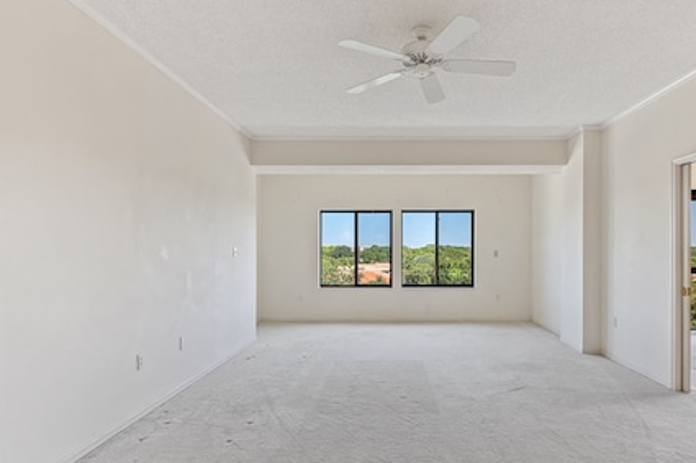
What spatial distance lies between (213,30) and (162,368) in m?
2.66

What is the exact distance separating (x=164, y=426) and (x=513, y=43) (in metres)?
3.67

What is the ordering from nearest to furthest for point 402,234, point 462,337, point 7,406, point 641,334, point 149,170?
point 7,406
point 149,170
point 641,334
point 462,337
point 402,234

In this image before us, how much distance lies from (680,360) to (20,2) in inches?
210

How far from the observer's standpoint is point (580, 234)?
577 cm

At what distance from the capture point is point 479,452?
288 cm

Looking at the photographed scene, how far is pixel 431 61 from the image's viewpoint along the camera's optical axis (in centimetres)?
322

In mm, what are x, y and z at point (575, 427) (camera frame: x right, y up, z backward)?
(1617, -1393, -3228)

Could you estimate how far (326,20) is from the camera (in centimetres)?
310

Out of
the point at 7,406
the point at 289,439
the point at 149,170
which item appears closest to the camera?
the point at 7,406

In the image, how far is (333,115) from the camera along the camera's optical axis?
5309mm

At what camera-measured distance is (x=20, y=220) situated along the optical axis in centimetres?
261

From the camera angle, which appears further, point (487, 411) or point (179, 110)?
point (179, 110)

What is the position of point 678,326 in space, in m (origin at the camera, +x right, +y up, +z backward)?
(2.97, -0.85, -4.04)

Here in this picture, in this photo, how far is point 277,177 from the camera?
898 centimetres

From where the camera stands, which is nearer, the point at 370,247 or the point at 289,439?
the point at 289,439

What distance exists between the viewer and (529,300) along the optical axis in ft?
27.3

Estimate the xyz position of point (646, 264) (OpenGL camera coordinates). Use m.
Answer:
(2.99, -0.33, -4.55)

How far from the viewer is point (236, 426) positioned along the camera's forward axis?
3.48 meters

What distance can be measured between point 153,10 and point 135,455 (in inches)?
107

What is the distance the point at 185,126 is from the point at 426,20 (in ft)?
8.40

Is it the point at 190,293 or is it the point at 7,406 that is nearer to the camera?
the point at 7,406

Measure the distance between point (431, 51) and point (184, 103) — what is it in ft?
8.27
